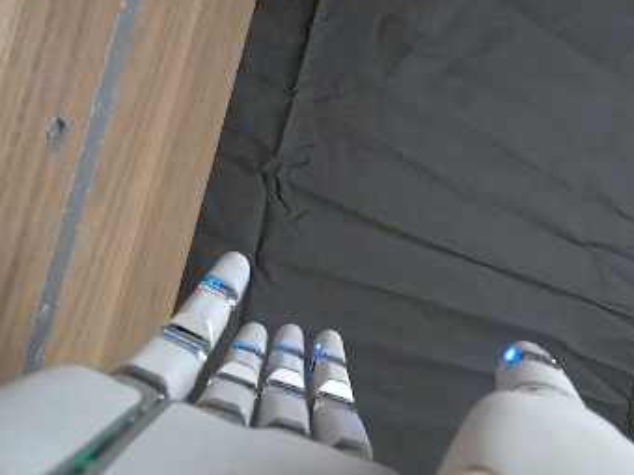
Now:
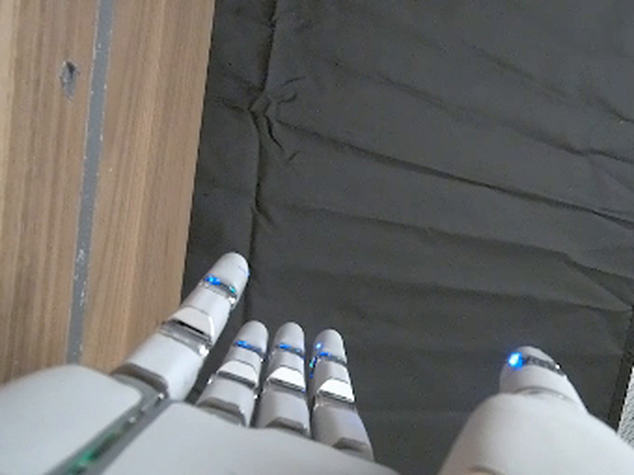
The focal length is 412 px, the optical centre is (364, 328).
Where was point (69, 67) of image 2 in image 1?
[59, 124]
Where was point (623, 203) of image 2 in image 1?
[623, 297]
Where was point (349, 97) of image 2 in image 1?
[359, 168]
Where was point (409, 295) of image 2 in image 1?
[401, 365]
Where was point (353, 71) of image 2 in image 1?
[365, 145]
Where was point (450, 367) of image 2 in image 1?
[438, 445]
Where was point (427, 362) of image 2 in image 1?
[415, 437]
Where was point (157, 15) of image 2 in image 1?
[172, 78]
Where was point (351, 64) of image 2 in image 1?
[364, 138]
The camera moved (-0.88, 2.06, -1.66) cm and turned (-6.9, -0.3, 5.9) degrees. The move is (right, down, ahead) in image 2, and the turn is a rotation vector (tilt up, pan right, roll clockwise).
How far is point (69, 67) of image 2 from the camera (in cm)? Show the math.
Match in image 1: (59, 124)
Lens distortion: small, but non-square pixels can throw off triangulation
Estimated depth: about 20.3 cm
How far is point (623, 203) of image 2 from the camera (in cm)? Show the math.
Match in image 1: (623, 297)
Lens distortion: small, but non-square pixels can throw off triangulation
Estimated depth: about 78.0 cm
